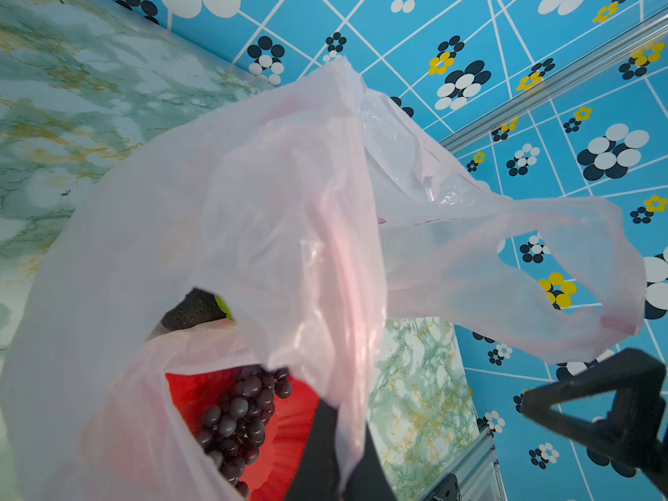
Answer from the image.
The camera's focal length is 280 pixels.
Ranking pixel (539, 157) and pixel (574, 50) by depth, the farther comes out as pixel (539, 157).
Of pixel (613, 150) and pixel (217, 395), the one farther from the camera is pixel (613, 150).
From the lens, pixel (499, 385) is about 75.0 cm away.
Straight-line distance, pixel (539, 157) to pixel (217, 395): 83.8 cm.
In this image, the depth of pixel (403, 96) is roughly 65.3 cm.
